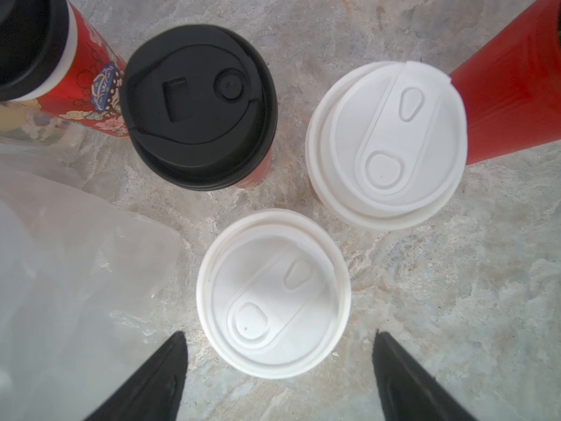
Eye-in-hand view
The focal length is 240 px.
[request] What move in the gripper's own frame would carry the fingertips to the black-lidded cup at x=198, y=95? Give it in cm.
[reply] Left: 5.0cm / up: 8.3cm / forward: 8.2cm.
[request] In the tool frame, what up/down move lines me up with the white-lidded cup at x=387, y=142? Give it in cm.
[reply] Up: 6.1cm.
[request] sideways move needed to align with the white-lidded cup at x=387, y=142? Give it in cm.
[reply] Right: 5.5cm.
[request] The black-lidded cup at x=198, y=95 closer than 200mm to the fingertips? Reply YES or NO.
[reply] YES.
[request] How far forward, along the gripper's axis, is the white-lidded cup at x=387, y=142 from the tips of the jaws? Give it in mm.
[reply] 69mm.
